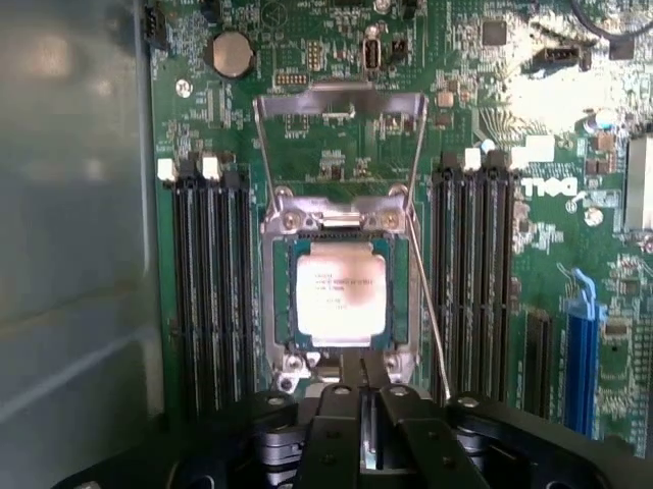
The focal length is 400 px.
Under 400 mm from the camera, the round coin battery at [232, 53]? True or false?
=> True.
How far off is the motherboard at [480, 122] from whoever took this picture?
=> 187 mm.
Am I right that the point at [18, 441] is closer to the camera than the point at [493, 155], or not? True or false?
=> True.
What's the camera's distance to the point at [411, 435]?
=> 85 mm.
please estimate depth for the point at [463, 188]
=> 185 mm.
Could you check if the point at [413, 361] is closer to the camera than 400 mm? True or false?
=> True.
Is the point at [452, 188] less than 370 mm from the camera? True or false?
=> True.
